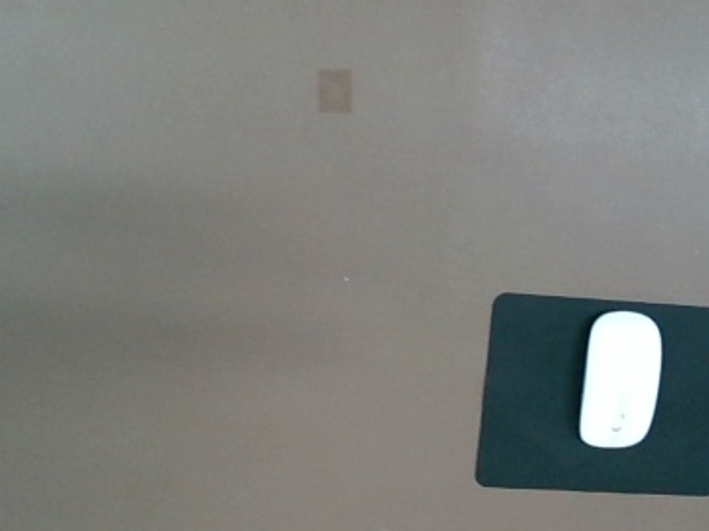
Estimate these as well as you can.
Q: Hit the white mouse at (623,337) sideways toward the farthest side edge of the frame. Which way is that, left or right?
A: left
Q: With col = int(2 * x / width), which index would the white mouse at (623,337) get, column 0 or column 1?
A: column 1
